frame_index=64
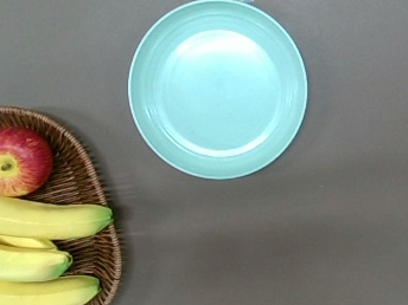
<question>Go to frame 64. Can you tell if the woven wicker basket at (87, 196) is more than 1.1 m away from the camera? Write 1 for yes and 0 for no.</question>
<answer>0</answer>
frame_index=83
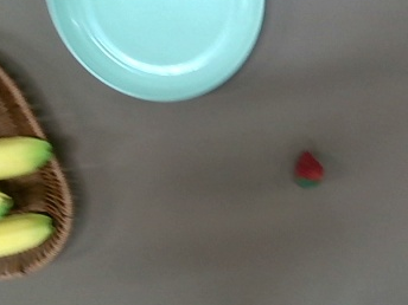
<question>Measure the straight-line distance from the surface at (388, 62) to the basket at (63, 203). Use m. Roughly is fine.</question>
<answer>around 0.37 m</answer>
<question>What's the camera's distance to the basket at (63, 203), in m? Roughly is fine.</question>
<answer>around 0.51 m</answer>
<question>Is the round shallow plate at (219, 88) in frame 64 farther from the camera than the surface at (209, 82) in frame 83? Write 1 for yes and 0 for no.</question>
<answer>1</answer>
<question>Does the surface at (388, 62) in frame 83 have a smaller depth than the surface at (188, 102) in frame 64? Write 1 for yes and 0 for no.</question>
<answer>1</answer>
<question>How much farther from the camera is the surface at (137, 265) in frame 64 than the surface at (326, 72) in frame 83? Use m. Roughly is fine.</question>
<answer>0.12 m</answer>
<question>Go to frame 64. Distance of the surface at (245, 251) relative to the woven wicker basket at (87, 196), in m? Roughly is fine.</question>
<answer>around 0.20 m</answer>
